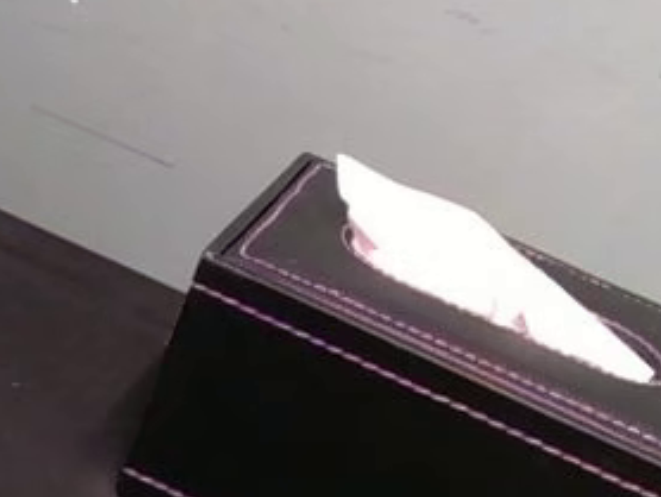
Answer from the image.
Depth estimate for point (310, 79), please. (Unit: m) 0.657 m
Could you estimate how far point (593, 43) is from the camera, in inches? 24.2 in
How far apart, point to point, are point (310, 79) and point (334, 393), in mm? 417 mm
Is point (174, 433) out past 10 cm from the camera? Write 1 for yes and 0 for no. 1
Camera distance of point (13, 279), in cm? 39.5 cm
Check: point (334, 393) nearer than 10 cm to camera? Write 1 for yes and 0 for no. 0
